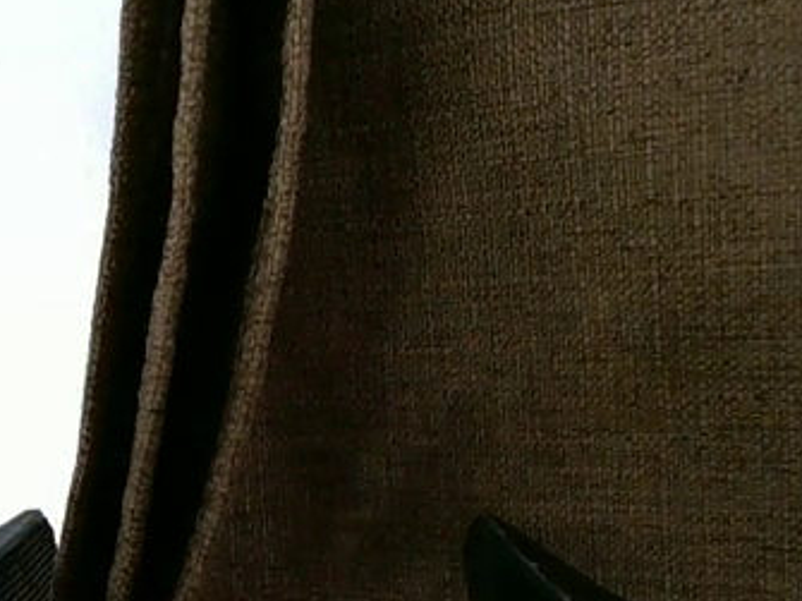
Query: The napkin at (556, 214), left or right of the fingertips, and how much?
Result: right 4.4 centimeters
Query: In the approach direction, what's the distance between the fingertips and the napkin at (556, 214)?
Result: 3.0 centimeters
